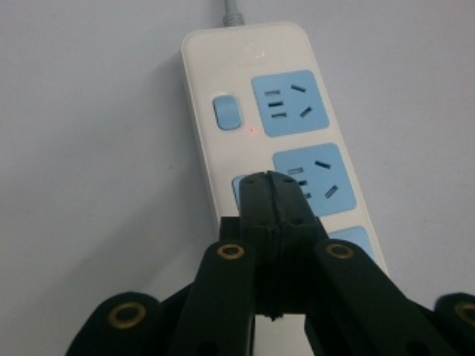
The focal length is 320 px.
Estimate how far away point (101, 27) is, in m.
0.194
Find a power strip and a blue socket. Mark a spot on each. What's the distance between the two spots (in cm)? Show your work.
Power strip: at (248, 51), depth ≈ 16.8 cm
Blue socket: at (318, 174), depth ≈ 15.3 cm
Offset in the image plane ≈ 7.2 cm
Depth offset = 16.8 - 15.3 = 1.5 cm
Straight-line distance = √(offset in the image plane² + depth offset²) = √(7.2² + 1.5²) = 7.4 cm
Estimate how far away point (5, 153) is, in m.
0.167
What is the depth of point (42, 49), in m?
0.186
